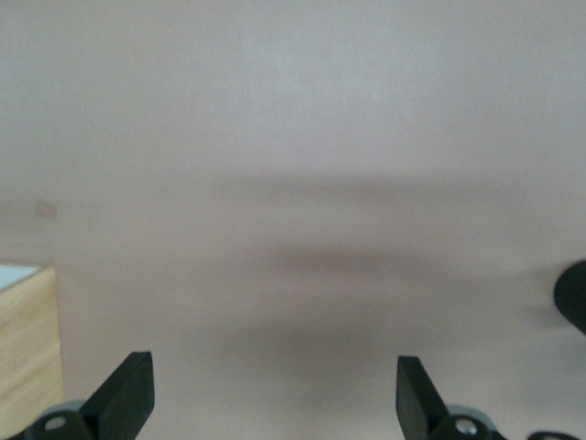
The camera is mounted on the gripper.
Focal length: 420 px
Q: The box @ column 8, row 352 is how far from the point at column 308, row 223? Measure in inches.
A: 15.3 inches
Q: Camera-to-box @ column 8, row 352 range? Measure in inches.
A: 19.6 inches
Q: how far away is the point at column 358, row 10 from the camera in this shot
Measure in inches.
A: 18.8 inches
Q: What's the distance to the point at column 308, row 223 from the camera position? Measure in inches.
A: 21.4 inches
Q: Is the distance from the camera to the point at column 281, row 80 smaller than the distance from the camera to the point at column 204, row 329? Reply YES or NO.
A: YES
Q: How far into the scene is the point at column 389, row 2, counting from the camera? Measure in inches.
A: 18.5 inches
